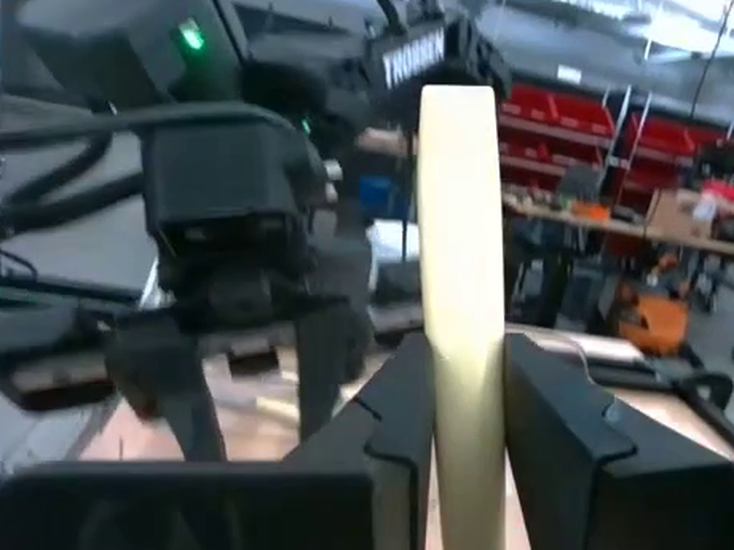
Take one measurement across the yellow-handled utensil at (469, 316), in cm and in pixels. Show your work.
Actual size ≈ 1.5 cm
Edges: (425, 318), (503, 316)
Size in pixels = √((503 - 425)² + (318 - 316)²) = 78 px
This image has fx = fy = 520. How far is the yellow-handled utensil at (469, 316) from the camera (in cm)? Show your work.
Depth = focal length × actual size / size in pixels = 520 × 1.5 / 78 = 10.0 cm
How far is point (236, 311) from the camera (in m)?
0.20
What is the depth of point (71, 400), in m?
0.21
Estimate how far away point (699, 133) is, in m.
4.02
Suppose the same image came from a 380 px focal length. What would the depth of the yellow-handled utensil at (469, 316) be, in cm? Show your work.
Depth = focal length × actual size / size in pixels = 380 × 1.5 / 78 = 7.3 cm
